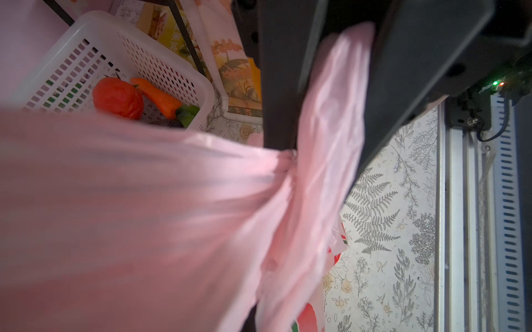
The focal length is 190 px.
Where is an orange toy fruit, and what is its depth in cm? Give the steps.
Pixel: (117, 98)
Edges: (114, 113), (123, 81)
Span in pixels = √((123 - 114)² + (113 - 81)²) = 33 px
Actual span ≈ 5.3 cm
Depth = focal length · actual span / span in pixels = 190 · 5.3 / 33 = 30.5 cm
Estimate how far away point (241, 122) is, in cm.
36.8
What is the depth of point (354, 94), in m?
0.053
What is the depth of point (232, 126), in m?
0.367
